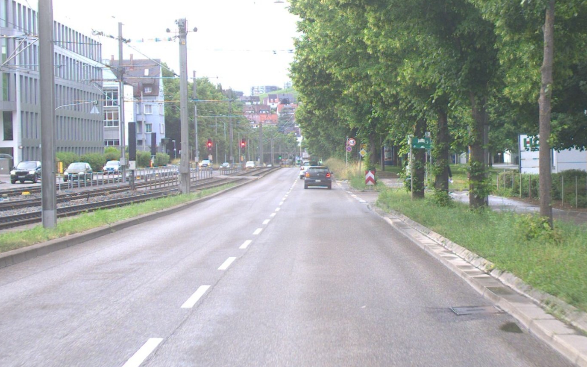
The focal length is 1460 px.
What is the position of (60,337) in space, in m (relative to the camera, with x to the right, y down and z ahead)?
(-2.09, 1.37, 13.17)

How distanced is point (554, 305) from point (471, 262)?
7.28m

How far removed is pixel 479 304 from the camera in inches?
641

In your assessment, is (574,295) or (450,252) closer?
(574,295)

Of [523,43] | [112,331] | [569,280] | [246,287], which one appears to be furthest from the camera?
[523,43]

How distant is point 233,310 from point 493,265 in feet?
19.4

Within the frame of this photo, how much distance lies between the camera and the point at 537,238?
23.9 metres

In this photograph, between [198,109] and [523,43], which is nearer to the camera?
[523,43]

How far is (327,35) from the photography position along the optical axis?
44.2 metres

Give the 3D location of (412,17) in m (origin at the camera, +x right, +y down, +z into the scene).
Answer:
(2.91, -4.02, 35.65)

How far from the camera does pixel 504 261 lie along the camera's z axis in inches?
796

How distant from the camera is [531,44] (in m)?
30.4

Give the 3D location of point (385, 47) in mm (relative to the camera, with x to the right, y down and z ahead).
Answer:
(2558, -3754, 40589)

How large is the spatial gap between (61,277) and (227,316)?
5626 mm

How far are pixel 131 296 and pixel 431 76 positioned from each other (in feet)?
78.3

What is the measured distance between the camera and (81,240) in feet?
93.3

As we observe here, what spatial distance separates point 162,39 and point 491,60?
32.8m

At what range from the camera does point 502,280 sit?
18178 millimetres

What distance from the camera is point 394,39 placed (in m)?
40.5

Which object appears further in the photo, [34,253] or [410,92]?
[410,92]

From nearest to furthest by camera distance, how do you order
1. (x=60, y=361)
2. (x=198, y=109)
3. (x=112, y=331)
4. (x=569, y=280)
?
(x=60, y=361) → (x=112, y=331) → (x=569, y=280) → (x=198, y=109)

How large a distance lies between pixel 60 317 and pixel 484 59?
19219 millimetres

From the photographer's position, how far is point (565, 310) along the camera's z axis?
46.1ft
